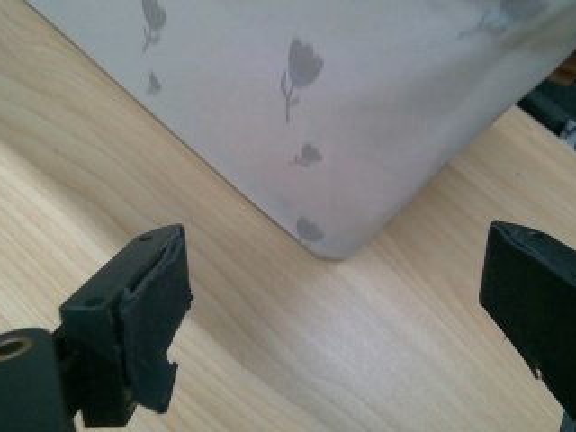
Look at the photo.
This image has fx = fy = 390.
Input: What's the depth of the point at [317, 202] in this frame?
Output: Roughly 216 millimetres.
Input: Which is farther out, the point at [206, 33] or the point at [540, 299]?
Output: That would be the point at [206, 33].
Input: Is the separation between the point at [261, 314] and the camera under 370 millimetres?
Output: yes
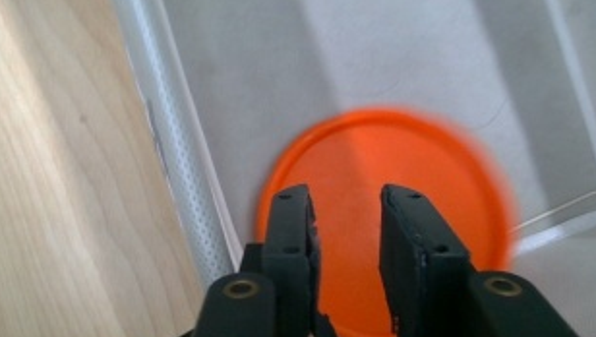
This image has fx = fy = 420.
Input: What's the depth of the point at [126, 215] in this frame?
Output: Roughly 261 millimetres.
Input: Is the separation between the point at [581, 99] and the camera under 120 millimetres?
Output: no
